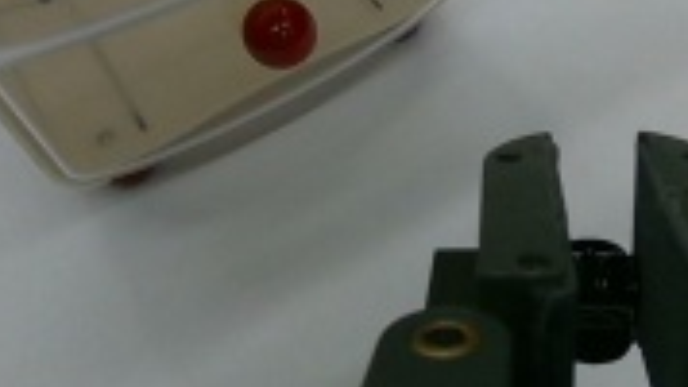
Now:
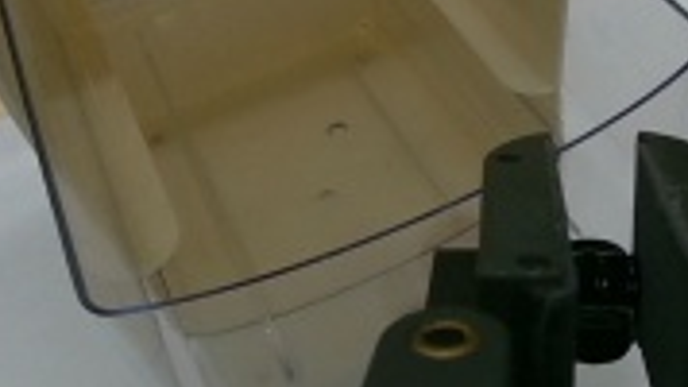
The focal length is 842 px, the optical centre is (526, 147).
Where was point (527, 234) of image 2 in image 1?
on the gripper
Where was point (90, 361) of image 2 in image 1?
out of view
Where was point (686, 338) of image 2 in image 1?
on the gripper
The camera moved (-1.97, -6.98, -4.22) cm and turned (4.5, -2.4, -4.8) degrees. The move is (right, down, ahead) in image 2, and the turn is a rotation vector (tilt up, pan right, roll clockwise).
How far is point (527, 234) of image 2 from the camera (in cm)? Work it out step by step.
Same point in image 1: it moves with the camera, so can't triangulate
Depth by eye ≈ 8.7 cm
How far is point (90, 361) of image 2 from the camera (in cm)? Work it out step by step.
Same point in image 1: out of view, so can't triangulate
Depth by eye ≈ 30.2 cm
